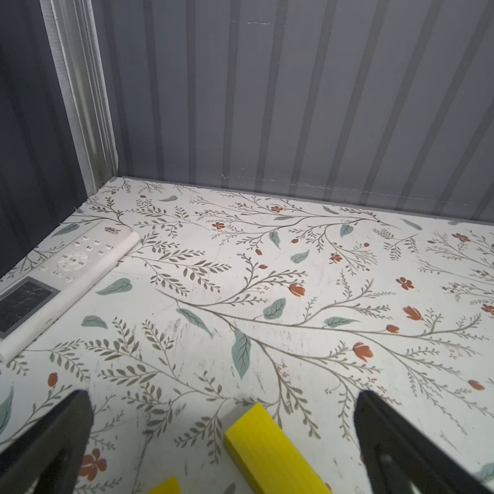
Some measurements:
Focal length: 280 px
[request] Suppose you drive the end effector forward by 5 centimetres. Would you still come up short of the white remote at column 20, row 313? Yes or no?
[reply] Yes
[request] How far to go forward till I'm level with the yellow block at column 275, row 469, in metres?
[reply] 0.021 metres.
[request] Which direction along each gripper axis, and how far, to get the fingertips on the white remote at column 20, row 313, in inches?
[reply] In the end effector's own frame, reaching the white remote at column 20, row 313 takes a move of 6.1 inches to the left, 2.0 inches down and 4.2 inches forward.
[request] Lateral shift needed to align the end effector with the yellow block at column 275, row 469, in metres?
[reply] For the yellow block at column 275, row 469: 0.029 metres to the right.
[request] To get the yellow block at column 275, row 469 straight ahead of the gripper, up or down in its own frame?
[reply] For pointing at the yellow block at column 275, row 469, the required vertical shift in the tool frame is down.
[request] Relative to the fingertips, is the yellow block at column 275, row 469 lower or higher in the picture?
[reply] The yellow block at column 275, row 469 is lower in the picture.
